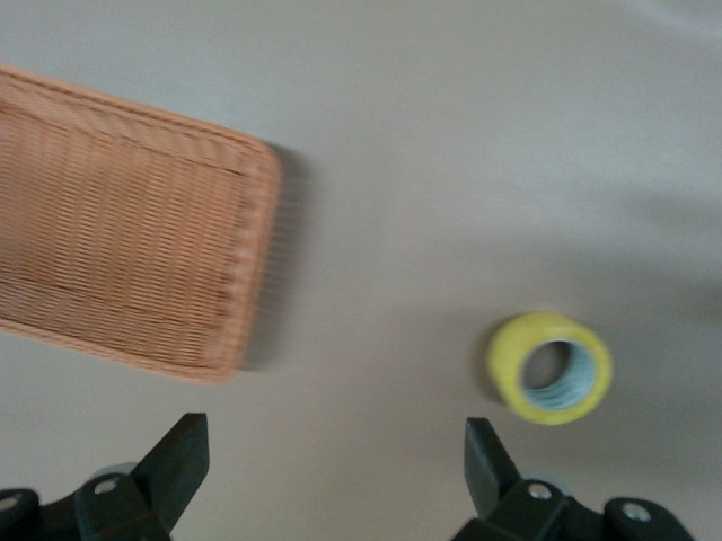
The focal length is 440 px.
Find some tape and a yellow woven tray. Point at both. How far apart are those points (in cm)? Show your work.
Tape: at (565, 400), depth ≈ 46.4 cm
Yellow woven tray: at (137, 207), depth ≈ 45.5 cm
Difference across the image ≈ 49.7 cm
Depth difference = 46.4 − 45.5 = 0.9 cm
Straight-line distance = √(difference across the image² + depth difference²) = √(49.7² + 0.9²) = 49.7 cm
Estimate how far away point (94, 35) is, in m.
0.426
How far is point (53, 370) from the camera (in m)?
0.496
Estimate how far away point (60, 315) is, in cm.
44.7
